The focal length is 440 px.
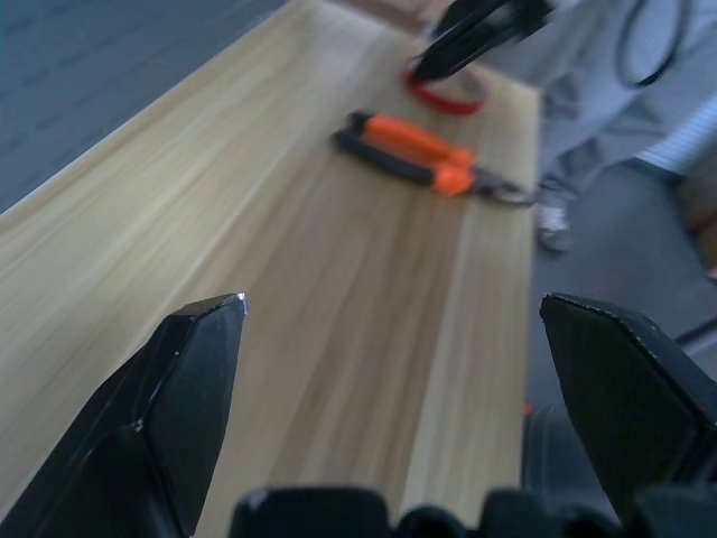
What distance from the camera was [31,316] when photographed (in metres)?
0.20

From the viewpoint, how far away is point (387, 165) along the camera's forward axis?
31.6 centimetres

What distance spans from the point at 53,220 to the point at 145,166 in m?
0.06

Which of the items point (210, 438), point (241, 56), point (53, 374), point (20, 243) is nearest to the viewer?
point (210, 438)

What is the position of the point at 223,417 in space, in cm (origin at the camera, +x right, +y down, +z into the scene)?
(-2.6, 2.9, 8.6)

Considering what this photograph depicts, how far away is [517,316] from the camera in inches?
10.90

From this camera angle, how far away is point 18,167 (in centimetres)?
21.9

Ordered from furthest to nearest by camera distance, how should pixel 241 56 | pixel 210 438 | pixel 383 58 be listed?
pixel 383 58 > pixel 241 56 > pixel 210 438

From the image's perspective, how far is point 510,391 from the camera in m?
0.24

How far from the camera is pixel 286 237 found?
10.49 inches

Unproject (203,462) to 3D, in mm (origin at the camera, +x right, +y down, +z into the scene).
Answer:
(-26, 33, 75)

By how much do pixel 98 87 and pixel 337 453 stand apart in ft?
0.78

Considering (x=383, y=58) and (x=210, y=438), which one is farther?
(x=383, y=58)

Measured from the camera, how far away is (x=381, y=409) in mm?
218

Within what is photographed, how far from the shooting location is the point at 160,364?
68 mm

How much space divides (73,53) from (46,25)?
0.84 inches

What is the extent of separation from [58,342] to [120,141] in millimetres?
140

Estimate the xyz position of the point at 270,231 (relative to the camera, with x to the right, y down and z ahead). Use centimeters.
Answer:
(-5.3, -2.4, 26.6)

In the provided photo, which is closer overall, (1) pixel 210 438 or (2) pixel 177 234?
(1) pixel 210 438

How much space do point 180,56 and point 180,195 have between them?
0.405ft

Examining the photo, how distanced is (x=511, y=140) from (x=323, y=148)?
18.9 centimetres

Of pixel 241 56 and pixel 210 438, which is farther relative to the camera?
pixel 241 56

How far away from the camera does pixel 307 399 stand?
8.34 inches
